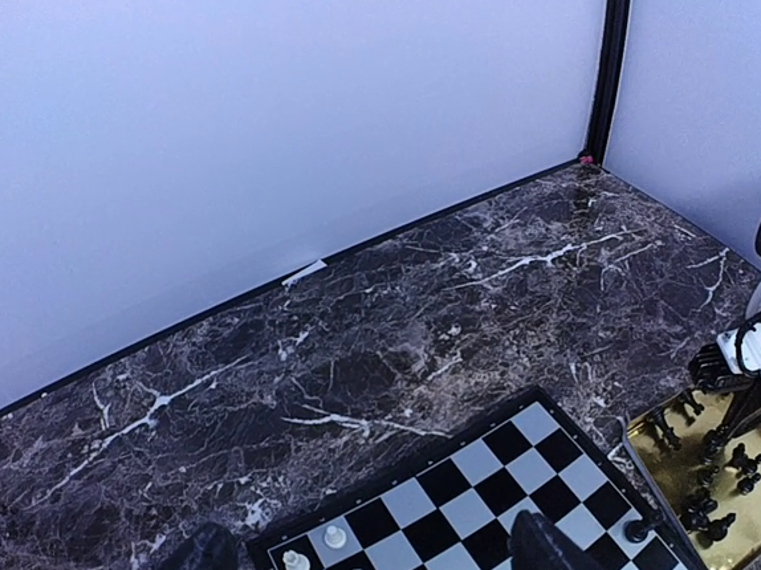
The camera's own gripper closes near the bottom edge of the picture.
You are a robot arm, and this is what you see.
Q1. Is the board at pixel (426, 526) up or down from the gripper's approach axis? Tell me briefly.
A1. It's down.

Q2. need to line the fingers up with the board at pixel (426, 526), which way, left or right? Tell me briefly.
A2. The board at pixel (426, 526) lies to the gripper's right.

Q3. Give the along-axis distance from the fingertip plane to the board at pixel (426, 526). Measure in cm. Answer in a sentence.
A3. Along where the gripper points, the separation between its tips and the board at pixel (426, 526) is 15.1cm.

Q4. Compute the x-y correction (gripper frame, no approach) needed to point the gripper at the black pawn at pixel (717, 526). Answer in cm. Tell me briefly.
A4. Go 28.6cm to the right and 18.7cm down.

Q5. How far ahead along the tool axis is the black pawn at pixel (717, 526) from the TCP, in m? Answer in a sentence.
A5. The forward distance from the fingertips along the approach axis to the black pawn at pixel (717, 526) is 0.104m.

